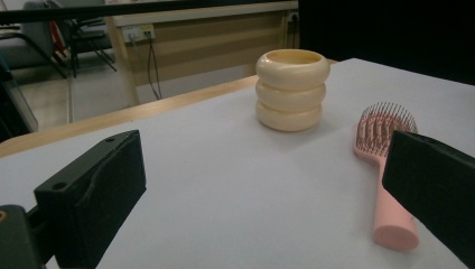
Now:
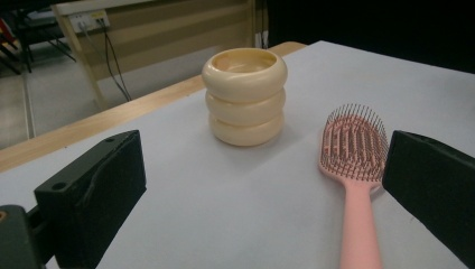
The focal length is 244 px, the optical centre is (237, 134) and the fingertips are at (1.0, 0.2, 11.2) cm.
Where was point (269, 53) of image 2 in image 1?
[313, 53]
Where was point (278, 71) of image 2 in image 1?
[322, 66]
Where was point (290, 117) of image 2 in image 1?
[327, 114]
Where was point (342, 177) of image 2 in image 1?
[376, 156]
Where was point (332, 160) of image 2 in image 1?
[366, 145]
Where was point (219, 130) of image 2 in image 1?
[264, 116]
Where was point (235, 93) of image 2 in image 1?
[284, 81]
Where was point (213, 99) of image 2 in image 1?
[263, 88]
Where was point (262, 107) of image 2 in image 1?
[306, 96]
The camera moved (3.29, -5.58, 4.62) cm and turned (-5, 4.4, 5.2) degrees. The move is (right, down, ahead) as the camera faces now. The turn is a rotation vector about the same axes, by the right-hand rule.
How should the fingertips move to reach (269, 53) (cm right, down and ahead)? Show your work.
Match in image 1: (313, 53)
Lens distortion: small
Corrected for the turn = (313, 53) rotated by (5, -4.4, -5.2) degrees = (286, 25)
Shift in y = 25 - 53 = -28 px
Pixels from centre = 25 - 134 = -109 px
Depth = (focal length * move down - pixels from centre * move ahead) / shift = (244 * (-5.58) - (-109) * 4.62) / (-28) = (-1361.52 - (-503.58)) / (-28) = -857.94 / (-28) = 30.6 cm
Right of the camera = (x - centre x) * depth / focal length = (269 - 237) * 30.6 / 244 = 4.0 cm
Down from the camera = (y - centre y) * depth / focal length = (53 - 134) * 30.6 / 244 = -10.2 cm
From the fingertips = (right, down, depth) - fingertips = (4.0, -10.2, 30.6) - (1.0, 0.2, 11.2) = (3.0, -10.4, 19.4) cm
Between the fingers? no
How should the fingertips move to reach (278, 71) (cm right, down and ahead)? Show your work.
Match in image 1: (322, 66)
Lens distortion: small
Corrected for the turn = (322, 66) rotated by (5, -4.4, -5.2) degrees = (296, 38)
Shift in y = 38 - 71 = -33 px
Pixels from centre = 38 - 134 = -96 px
Depth = (focal length * move down - pixels from centre * move ahead) / shift = (244 * (-5.58) - (-96) * 4.62) / (-33) = (-1361.52 - (-443.52)) / (-33) = -918 / (-33) = 27.8 cm
Right of the camera = (x - centre x) * depth / focal length = (278 - 237) * 27.8 / 244 = 4.7 cm
Down from the camera = (y - centre y) * depth / focal length = (71 - 134) * 27.8 / 244 = -7.2 cm
From the fingertips = (right, down, depth) - fingertips = (4.7, -7.2, 27.8) - (1.0, 0.2, 11.2) = (3.7, -7.4, 16.6) cm
Between the fingers? no
